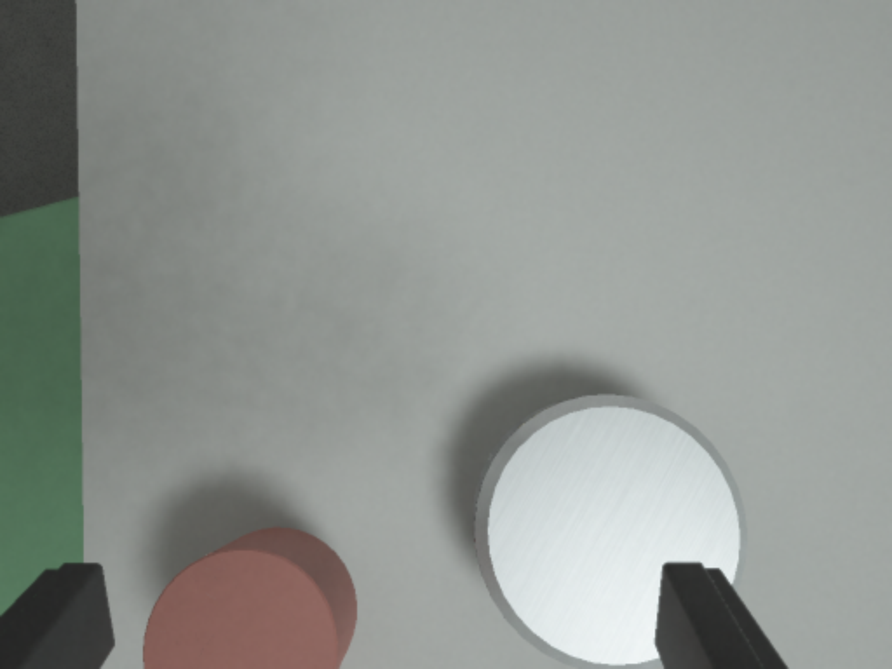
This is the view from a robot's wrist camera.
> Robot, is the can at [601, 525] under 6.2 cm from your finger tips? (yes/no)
No
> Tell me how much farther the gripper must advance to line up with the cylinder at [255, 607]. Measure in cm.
In the gripper's forward direction, the gap from the tips to the cylinder at [255, 607] measures 7.5 cm.
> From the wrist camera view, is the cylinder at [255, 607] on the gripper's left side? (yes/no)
Yes
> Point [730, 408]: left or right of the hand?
Compared with the jaws, point [730, 408] is off to the right.
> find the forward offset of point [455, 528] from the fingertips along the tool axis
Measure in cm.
The axial distance from the jaws to point [455, 528] is 12.0 cm.
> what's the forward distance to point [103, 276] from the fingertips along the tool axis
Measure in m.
To be level with point [103, 276], the gripper must still advance 0.160 m.
